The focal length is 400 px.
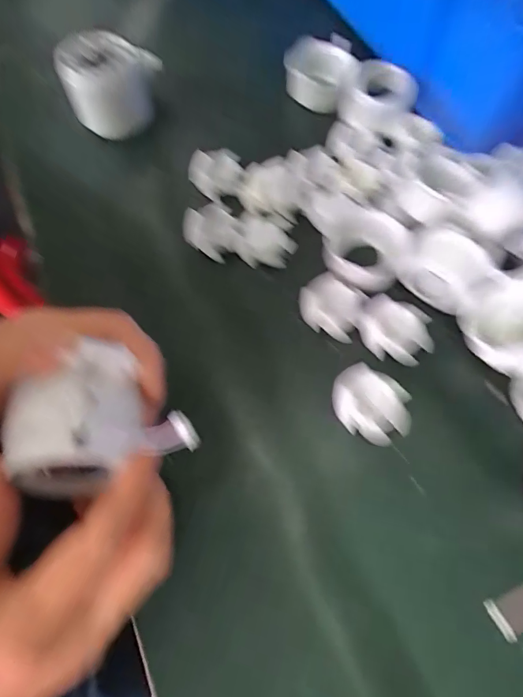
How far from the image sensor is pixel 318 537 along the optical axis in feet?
0.917

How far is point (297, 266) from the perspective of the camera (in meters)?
0.299

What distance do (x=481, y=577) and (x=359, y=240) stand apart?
0.775 ft

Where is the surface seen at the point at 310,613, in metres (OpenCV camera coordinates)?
(0.033, 0.175, 0.265)

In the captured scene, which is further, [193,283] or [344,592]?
[193,283]

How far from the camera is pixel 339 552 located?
271 mm

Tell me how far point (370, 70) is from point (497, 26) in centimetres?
9.3

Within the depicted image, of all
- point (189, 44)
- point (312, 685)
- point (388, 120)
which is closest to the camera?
point (312, 685)

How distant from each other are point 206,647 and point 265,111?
0.547m

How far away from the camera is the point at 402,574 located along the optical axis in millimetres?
256

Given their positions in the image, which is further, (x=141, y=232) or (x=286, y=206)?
(x=141, y=232)

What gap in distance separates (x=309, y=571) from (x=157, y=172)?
32.6 cm

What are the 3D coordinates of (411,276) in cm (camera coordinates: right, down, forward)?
(10.2, -4.9, 27.5)

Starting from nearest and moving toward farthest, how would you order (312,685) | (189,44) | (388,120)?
(312,685), (388,120), (189,44)

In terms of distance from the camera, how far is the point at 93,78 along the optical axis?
0.308m

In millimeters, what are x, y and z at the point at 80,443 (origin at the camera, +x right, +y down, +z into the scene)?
(-74, 39, 164)

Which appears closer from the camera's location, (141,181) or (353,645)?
(353,645)

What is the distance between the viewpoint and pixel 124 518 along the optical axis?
16.6cm

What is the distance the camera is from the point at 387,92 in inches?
13.79

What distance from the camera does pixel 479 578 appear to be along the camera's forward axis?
0.793 feet

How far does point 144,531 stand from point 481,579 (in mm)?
204

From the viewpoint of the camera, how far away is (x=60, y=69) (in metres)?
0.306

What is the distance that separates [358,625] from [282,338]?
19.6cm
